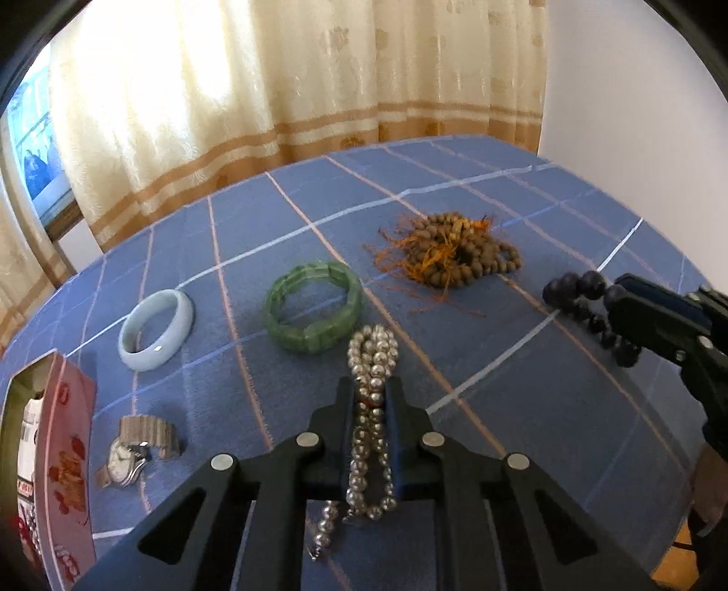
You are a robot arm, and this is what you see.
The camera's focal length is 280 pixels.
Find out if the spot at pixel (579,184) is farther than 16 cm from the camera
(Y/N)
Y.
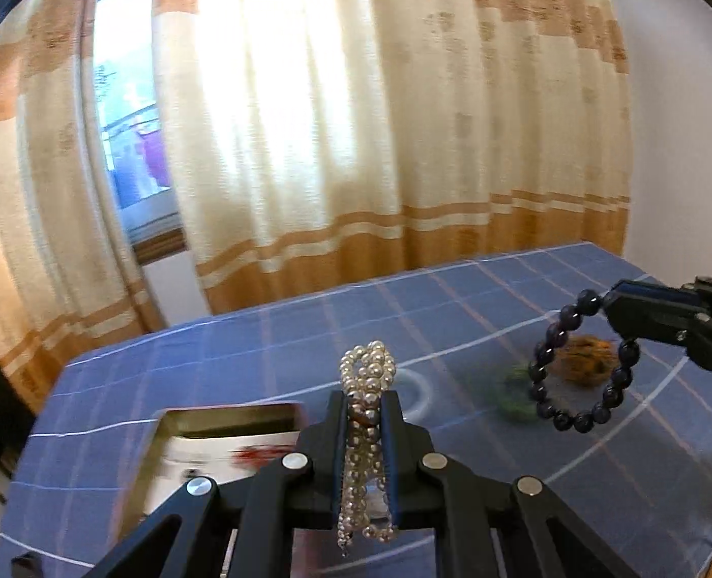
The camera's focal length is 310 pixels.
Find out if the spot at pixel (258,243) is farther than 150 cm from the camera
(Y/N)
N.
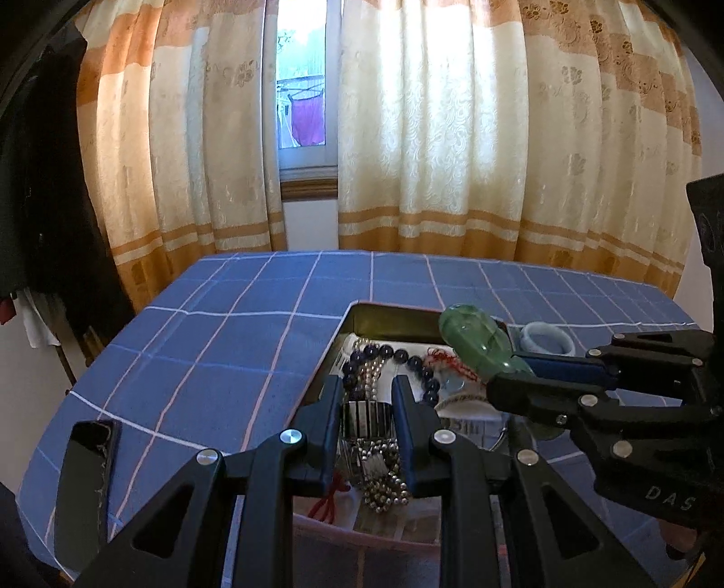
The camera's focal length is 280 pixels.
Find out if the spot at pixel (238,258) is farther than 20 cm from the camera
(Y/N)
Y.
